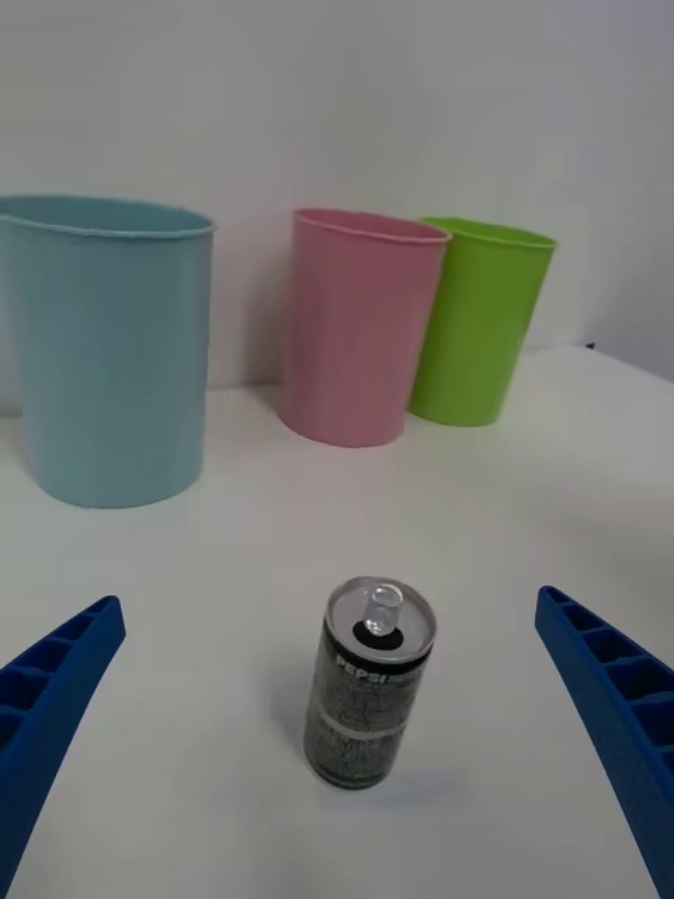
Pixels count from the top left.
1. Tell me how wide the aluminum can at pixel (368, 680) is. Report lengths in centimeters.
4.9 cm
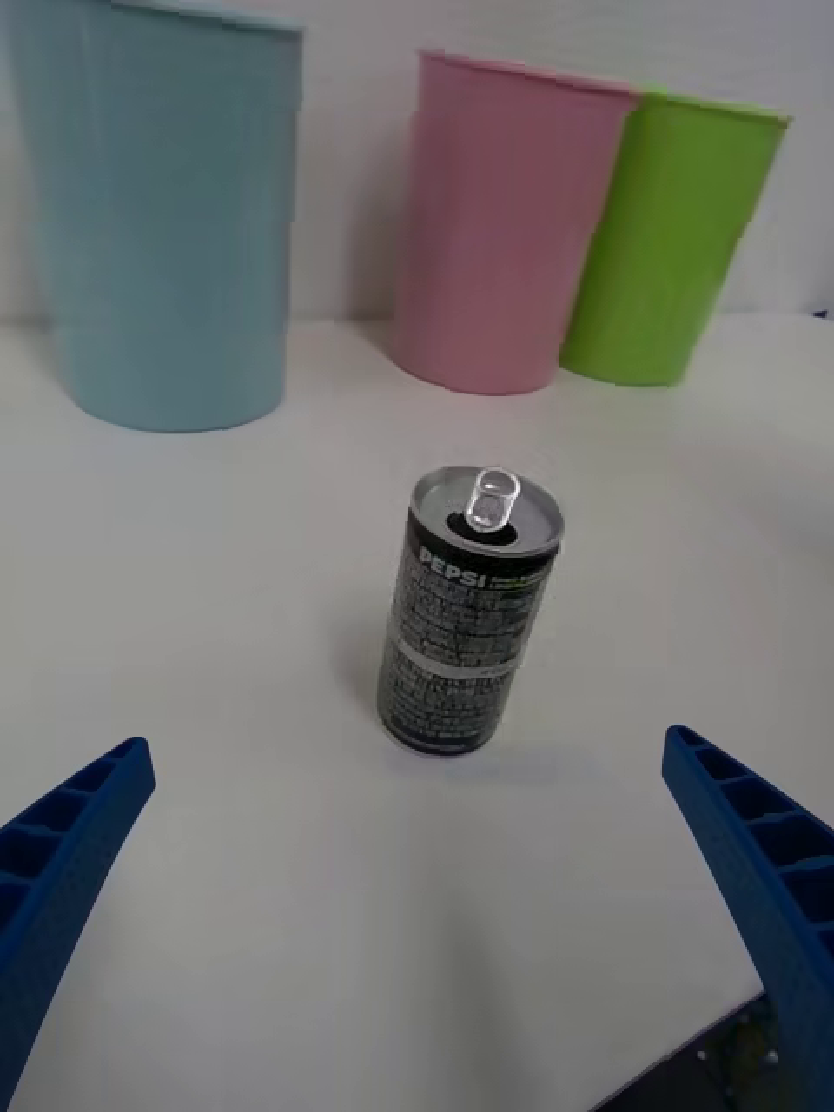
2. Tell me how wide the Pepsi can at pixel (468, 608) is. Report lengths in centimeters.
5.0 cm
